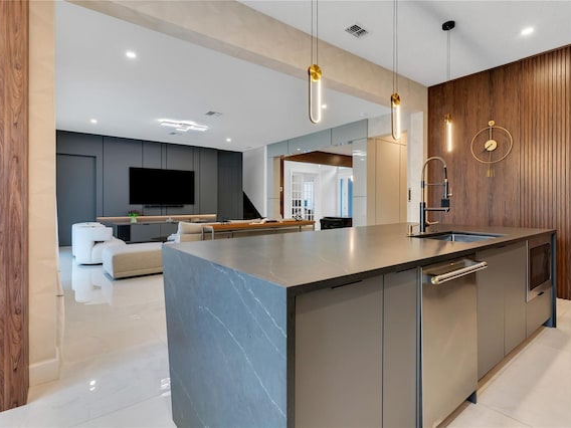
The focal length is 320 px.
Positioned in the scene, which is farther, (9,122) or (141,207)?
(141,207)

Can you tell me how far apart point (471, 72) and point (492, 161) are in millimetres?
1258

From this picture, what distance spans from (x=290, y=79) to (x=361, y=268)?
13.1 ft

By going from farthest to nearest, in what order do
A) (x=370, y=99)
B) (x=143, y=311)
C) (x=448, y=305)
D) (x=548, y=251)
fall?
(x=370, y=99)
(x=143, y=311)
(x=548, y=251)
(x=448, y=305)

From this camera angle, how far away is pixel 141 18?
2.45m

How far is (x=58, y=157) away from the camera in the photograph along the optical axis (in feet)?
26.1

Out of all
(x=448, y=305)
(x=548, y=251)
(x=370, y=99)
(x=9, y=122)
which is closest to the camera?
(x=448, y=305)

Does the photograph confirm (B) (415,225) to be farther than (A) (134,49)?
No

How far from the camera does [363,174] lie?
649 centimetres

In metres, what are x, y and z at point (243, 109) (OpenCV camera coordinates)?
(-0.77, -1.97, 5.98)

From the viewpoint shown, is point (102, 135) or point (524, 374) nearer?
point (524, 374)

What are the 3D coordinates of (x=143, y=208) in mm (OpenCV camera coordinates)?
(-4054, -158, 9210)

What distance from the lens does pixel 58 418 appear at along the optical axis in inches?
66.5

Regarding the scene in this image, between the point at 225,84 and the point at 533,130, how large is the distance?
412cm

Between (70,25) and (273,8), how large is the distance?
6.69ft

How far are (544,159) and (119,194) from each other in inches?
359

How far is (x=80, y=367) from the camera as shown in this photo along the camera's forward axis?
2.21m

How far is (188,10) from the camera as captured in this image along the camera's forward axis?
2.59 meters

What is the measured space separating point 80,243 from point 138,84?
2995mm

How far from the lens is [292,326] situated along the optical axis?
0.91m

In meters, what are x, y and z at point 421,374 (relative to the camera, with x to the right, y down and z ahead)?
(0.59, 0.69, 1.35)

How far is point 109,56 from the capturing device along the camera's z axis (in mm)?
3867

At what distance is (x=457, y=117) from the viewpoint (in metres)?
4.49
